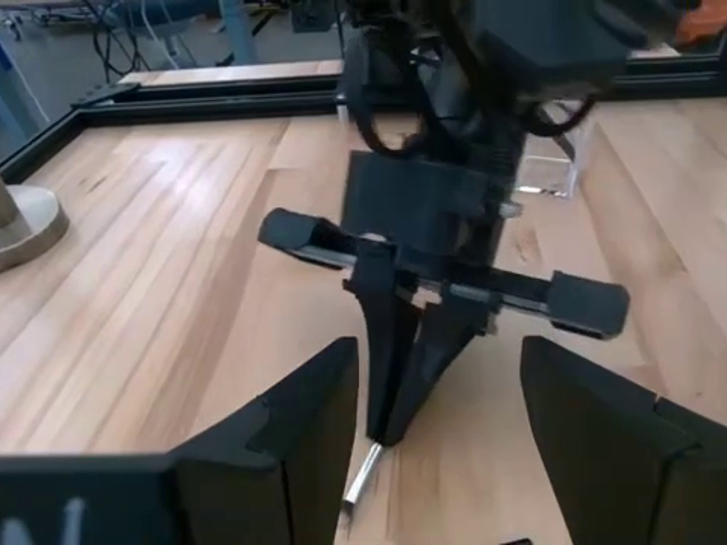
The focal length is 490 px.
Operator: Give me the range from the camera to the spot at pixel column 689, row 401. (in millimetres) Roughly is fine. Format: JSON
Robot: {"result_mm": 237}
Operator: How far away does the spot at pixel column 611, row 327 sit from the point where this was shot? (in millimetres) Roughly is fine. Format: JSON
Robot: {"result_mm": 179}
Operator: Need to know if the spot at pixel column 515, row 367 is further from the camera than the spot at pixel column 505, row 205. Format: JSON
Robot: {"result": true}
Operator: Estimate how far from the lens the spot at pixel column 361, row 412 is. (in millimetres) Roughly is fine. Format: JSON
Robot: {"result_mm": 257}
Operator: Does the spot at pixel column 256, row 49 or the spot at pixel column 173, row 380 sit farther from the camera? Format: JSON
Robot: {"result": "spot at pixel column 256, row 49"}
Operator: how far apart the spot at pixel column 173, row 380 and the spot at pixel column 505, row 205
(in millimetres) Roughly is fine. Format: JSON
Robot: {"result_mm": 209}
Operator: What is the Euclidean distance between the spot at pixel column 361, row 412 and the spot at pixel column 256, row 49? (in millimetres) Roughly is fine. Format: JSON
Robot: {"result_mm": 2100}
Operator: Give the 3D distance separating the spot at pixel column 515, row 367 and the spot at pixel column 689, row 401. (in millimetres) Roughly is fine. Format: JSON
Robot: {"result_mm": 89}
